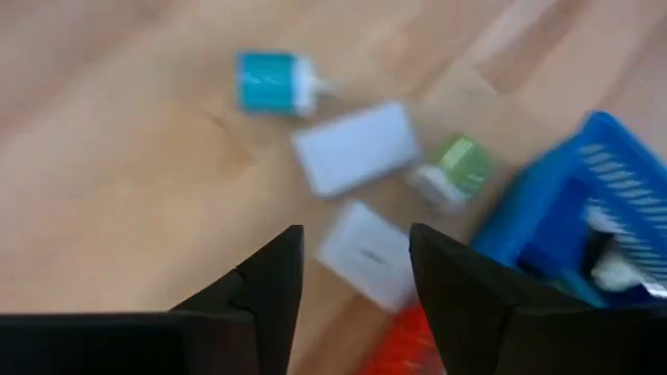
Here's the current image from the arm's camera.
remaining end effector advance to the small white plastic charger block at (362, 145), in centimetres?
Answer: 8.2
